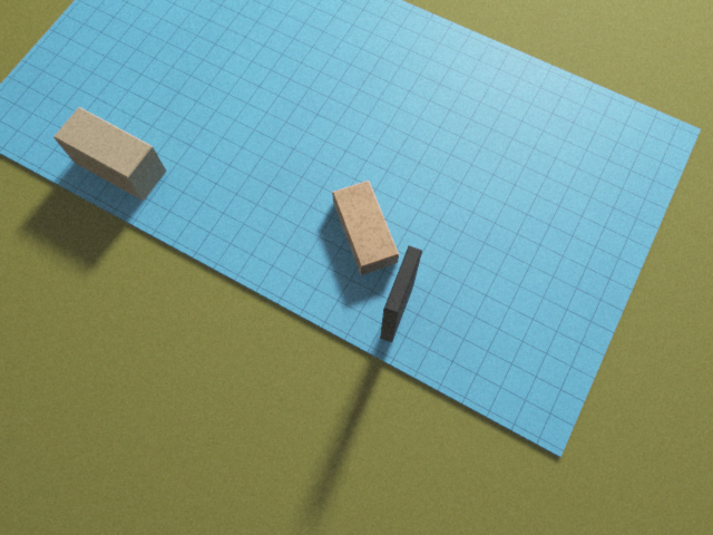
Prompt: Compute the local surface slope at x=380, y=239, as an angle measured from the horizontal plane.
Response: 0°

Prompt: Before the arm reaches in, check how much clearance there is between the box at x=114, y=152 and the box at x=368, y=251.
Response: 12 cm

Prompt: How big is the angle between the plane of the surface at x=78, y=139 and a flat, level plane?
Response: 0°

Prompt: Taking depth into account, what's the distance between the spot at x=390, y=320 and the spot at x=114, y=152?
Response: 21 cm

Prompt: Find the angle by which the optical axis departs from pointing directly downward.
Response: 20°

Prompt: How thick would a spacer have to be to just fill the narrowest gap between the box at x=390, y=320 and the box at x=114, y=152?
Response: 18 cm

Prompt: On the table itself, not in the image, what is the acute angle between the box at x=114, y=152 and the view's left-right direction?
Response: 30°

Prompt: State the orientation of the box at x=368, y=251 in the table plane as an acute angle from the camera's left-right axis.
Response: 70°

